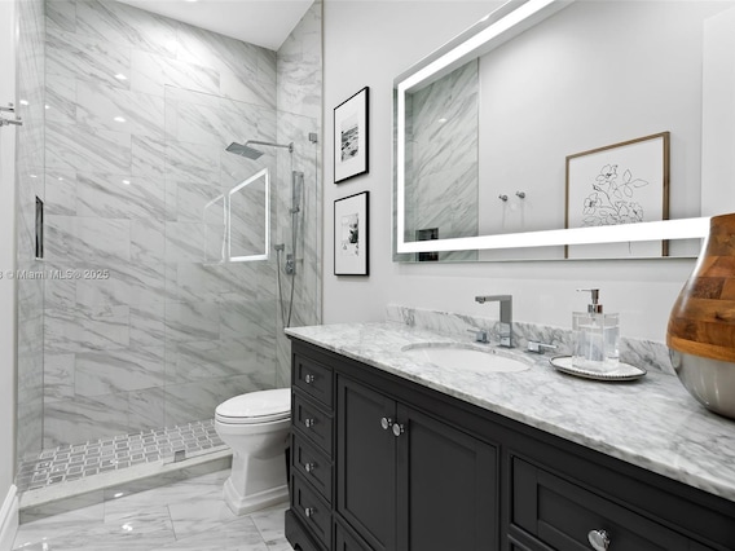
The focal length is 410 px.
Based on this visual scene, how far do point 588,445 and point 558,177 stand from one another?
91cm

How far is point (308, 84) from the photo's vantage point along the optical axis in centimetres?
279

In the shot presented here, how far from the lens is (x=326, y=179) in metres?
2.57

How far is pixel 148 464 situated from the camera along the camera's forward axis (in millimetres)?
2295

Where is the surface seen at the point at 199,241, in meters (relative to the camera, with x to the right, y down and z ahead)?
(-1.18, -0.24, 2.86)

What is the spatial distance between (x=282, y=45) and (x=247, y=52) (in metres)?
0.27

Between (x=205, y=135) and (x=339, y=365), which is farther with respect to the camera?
(x=205, y=135)

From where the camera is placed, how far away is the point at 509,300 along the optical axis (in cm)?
139

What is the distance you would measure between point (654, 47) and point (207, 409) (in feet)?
10.0

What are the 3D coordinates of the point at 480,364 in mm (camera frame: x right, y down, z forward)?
(375, 295, 1379)

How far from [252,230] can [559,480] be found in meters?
2.46

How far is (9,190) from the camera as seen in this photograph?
5.70 feet

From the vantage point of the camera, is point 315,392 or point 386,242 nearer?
point 315,392

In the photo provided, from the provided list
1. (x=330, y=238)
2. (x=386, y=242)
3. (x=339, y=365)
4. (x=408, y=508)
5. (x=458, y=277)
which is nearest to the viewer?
(x=408, y=508)

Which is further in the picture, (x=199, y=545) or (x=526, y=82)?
(x=199, y=545)

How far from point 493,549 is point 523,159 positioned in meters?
1.14

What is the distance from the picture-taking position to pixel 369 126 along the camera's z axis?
7.12 ft

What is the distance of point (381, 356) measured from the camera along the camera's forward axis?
3.97 ft

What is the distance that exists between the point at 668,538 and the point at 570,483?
0.14 metres

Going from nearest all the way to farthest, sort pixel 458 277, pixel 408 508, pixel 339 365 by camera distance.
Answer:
pixel 408 508
pixel 339 365
pixel 458 277

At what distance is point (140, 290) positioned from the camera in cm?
275

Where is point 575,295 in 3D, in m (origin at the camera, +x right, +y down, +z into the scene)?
(0.62, 0.06, 1.24)

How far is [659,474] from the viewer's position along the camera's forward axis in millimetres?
566
